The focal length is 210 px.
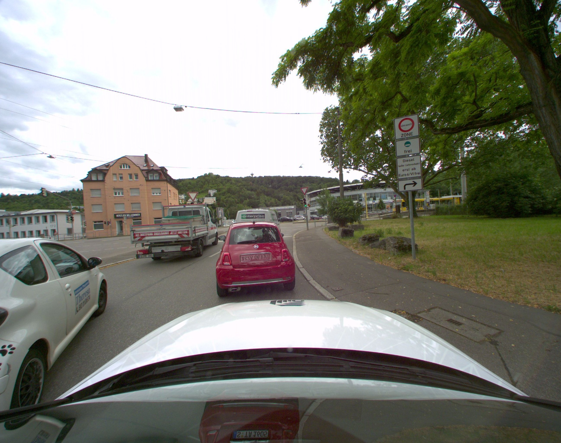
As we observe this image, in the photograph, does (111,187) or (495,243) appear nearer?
(495,243)

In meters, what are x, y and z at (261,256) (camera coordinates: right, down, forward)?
(-0.46, 0.70, 4.15)

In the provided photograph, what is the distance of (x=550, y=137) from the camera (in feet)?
13.3

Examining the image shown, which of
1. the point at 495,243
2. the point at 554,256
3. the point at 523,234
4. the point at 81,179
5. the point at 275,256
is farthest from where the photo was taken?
the point at 81,179

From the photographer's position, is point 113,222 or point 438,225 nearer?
point 438,225

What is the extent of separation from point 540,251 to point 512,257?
1084 mm

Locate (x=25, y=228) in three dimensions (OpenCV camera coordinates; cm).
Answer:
(-6184, 197, 5020)

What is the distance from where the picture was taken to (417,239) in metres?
8.92

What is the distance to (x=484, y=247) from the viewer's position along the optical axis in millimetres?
6218

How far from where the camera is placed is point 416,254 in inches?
242

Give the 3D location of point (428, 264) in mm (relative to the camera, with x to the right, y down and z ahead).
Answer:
(3647, 1102, 5306)

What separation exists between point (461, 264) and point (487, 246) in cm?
253

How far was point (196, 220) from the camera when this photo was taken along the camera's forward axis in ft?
31.3

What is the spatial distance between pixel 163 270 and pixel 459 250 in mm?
9225

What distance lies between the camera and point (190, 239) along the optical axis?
300 inches

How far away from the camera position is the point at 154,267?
7.42 metres

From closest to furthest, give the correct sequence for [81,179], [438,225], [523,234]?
[523,234], [438,225], [81,179]

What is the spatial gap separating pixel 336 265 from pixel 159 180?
5129 centimetres

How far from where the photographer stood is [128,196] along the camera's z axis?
148ft

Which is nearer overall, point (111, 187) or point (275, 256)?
point (275, 256)

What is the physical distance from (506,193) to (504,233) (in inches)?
554

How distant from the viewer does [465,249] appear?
6.29 m

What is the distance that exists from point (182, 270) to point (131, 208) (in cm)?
4849
